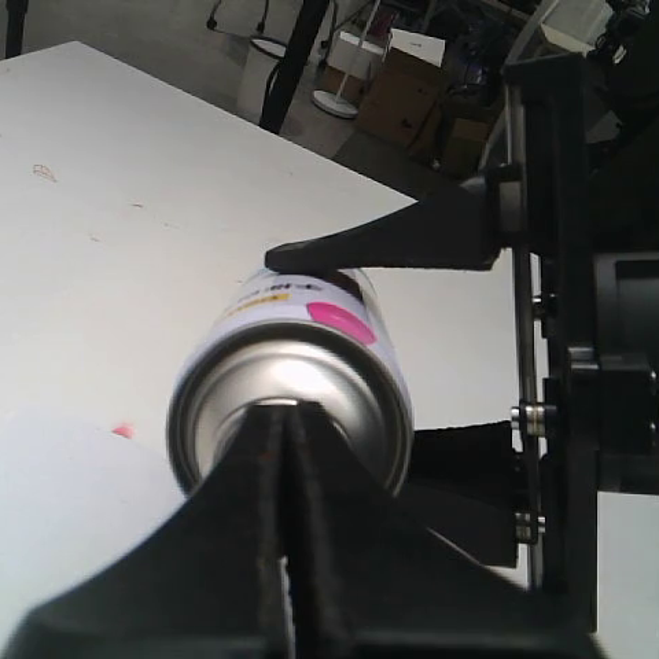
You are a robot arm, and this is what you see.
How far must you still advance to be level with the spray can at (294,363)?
2.4 cm

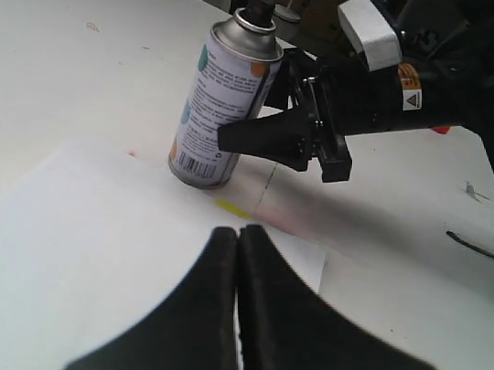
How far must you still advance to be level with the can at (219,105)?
21.8 cm

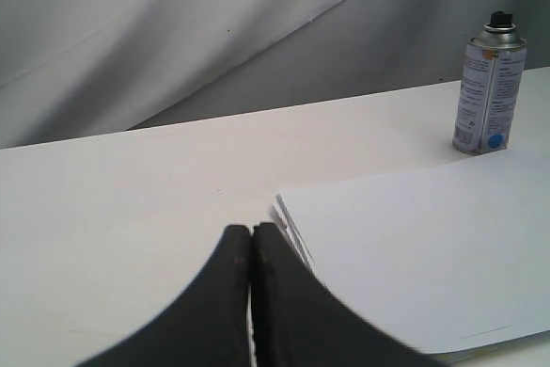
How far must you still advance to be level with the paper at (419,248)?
25.7 cm

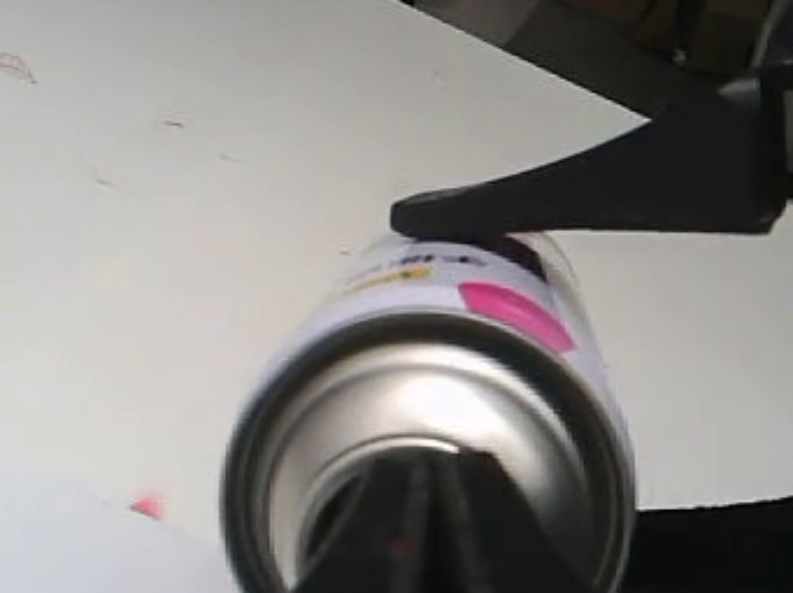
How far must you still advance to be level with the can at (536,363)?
2.8 cm

